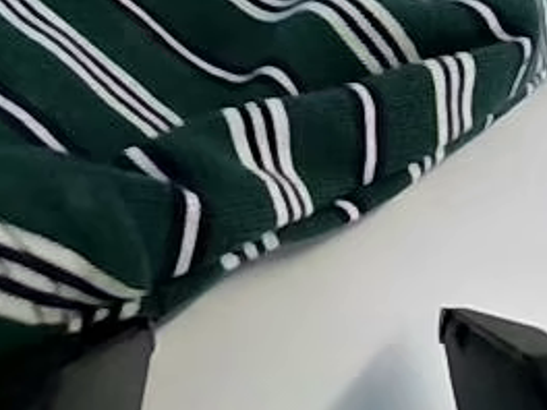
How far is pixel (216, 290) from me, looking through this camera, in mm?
120
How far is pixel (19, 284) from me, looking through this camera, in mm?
84
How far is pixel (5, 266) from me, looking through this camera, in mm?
84
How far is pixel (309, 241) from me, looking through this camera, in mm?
129
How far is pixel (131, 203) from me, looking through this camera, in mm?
96
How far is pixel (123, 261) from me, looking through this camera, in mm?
90
